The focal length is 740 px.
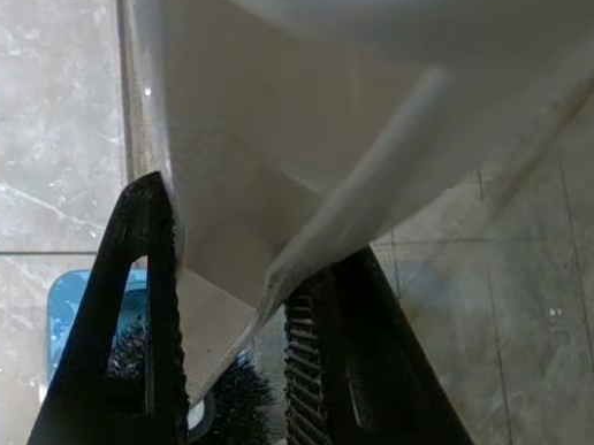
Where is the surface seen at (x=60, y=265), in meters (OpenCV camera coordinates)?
(-0.173, 0.030, 0.520)

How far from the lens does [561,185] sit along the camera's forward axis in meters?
0.669

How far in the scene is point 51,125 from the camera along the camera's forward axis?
0.545m

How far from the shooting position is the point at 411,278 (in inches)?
23.81

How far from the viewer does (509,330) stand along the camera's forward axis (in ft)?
2.037

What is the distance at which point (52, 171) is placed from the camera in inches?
21.15

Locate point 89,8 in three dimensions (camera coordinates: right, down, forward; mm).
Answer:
(-168, -175, 580)

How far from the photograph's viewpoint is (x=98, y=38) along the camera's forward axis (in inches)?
22.67

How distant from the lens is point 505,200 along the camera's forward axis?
2.125ft

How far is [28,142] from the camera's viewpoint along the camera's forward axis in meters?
0.537
